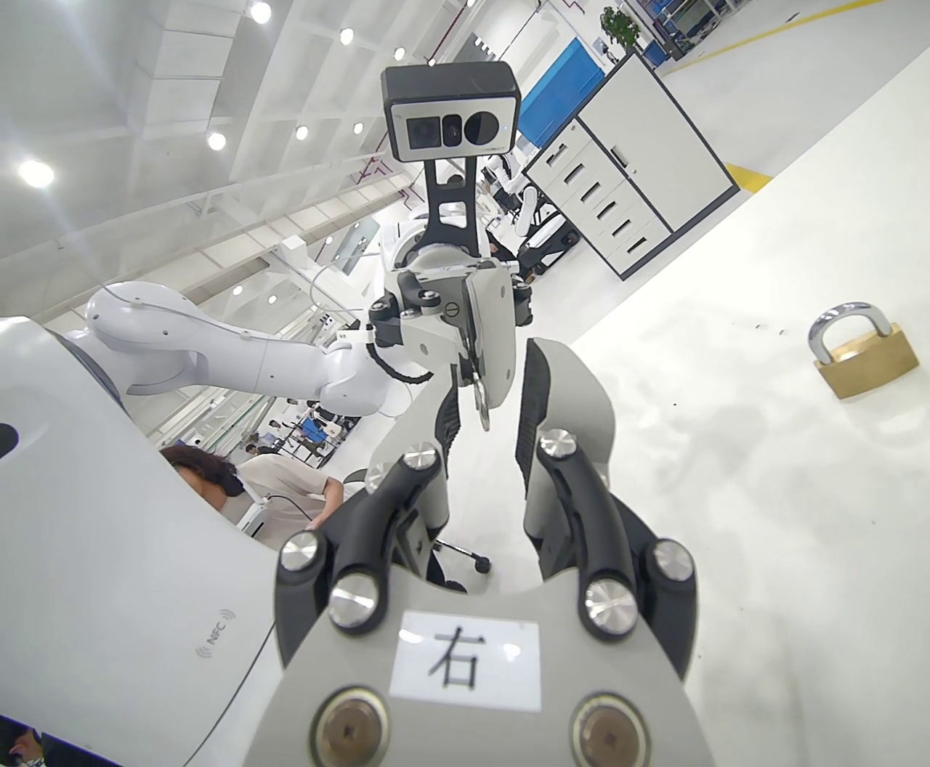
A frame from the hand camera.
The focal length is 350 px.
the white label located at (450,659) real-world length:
1.0 inches
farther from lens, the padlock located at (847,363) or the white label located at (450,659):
the padlock
